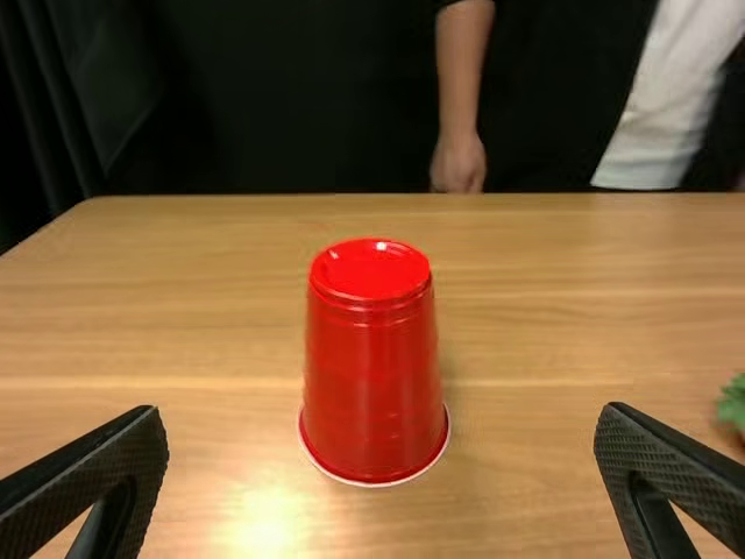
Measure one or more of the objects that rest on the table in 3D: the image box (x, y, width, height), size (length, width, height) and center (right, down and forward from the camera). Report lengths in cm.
1. red plastic cup: [299, 239, 150, 247], [7.4, 7.1, 11.3], [-0.2, 5.0, 24.8] cm

